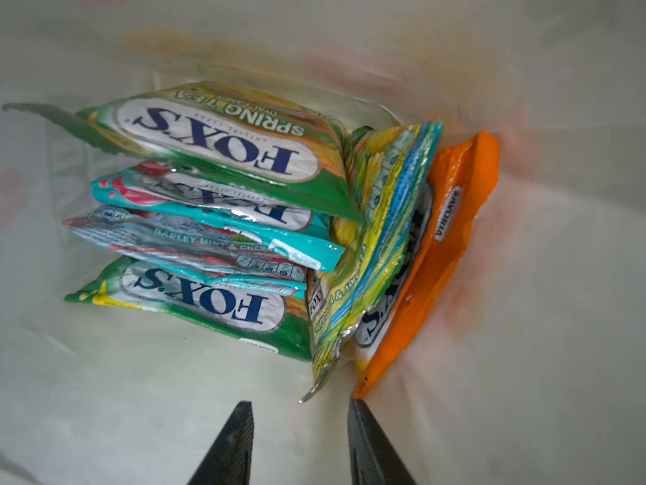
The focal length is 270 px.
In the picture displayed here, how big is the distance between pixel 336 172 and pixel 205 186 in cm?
7.1

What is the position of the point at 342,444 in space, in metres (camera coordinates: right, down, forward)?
(0.014, 0.141, 0.196)

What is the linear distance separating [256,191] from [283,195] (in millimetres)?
14

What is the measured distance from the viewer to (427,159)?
0.421ft

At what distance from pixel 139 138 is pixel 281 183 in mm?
73

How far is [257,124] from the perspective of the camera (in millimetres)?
155

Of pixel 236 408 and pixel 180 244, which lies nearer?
pixel 236 408

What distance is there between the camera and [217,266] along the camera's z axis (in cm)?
16.1

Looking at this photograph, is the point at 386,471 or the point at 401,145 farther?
the point at 401,145

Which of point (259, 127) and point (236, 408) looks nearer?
point (236, 408)

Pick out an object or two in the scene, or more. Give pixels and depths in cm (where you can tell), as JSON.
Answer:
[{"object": "tall white paper bag", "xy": [554, 251]}, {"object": "glossy candy packets", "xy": [219, 142], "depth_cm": 14.1}]

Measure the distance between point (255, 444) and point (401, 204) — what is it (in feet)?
0.602

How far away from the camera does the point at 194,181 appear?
139 mm

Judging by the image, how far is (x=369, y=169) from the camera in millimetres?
149

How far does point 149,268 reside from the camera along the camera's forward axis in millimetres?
161

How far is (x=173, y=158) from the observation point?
5.26 inches

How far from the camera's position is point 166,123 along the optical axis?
0.138m

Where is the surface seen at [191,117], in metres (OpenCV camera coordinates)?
(-0.071, -0.062, 0.144)
